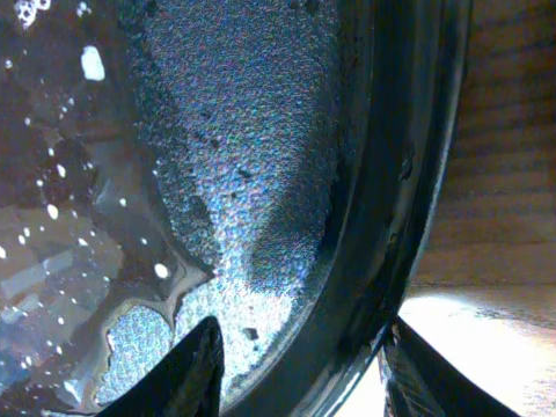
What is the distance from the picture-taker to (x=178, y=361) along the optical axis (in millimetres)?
70

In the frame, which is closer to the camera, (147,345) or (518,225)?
(518,225)

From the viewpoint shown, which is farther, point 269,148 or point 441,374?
point 269,148

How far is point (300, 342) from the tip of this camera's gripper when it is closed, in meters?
0.014

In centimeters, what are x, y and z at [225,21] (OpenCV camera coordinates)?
(-1.2, -4.3, 8.6)

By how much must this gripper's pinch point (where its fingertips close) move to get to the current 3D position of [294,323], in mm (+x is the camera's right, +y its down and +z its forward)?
(3, -1, 13)

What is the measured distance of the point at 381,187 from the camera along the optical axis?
0.086 meters

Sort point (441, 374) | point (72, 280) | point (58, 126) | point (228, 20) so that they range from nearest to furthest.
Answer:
point (441, 374) < point (228, 20) < point (58, 126) < point (72, 280)

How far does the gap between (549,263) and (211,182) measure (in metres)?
0.086

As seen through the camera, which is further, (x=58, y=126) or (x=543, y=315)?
(x=58, y=126)

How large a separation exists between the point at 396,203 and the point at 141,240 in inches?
3.04

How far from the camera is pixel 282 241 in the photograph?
0.101m

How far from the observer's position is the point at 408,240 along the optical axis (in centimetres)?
8.6

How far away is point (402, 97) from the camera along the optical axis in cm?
7.7

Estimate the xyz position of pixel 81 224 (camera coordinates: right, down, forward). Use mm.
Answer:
(-64, 5, 124)

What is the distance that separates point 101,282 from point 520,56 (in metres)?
0.136

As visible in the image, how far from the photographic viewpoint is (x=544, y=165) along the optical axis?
0.262 ft

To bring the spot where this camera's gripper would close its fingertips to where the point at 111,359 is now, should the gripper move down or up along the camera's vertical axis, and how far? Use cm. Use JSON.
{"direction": "down", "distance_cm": 2.2}

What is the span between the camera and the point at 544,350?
93 mm

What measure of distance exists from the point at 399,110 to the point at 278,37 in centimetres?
3.1

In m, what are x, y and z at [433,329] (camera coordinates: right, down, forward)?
(0.043, 0.033, 0.101)

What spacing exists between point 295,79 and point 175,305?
0.079 meters

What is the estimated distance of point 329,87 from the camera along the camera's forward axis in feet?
0.273

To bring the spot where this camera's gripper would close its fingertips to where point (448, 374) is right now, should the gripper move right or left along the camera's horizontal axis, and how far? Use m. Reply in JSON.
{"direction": "right", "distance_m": 0.026}

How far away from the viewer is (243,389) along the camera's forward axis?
121mm

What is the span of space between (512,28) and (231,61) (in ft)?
0.198

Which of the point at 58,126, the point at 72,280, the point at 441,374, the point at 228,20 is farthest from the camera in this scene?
the point at 72,280
